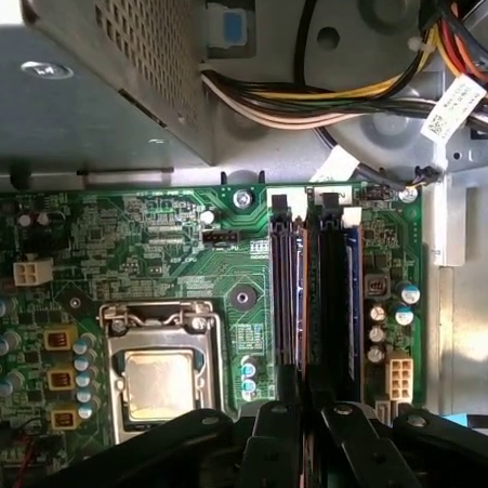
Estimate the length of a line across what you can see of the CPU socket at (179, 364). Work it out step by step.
Actual span ~ 5.0 cm
Edges: (110, 373), (221, 360)
Span in the image = sqrt((221 - 110)**2 + (373 - 360)**2) = 112 px
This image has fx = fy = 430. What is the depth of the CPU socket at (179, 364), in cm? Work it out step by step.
Depth = focal length * actual span / span in the image = 430 * 5.0 / 112 = 19.2 cm
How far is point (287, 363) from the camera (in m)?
0.17
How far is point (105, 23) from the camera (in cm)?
6.5
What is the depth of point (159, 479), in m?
0.09
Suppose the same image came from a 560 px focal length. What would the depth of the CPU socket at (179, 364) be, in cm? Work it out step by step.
Depth = focal length * actual span / span in the image = 560 * 5.0 / 112 = 25.0 cm
